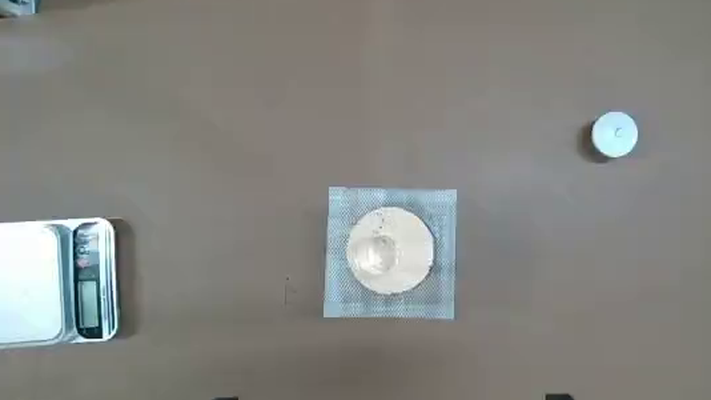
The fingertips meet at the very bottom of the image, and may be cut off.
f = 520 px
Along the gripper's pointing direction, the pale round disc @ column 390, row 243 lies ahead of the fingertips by 33.7 centimetres.
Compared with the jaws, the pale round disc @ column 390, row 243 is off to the left.
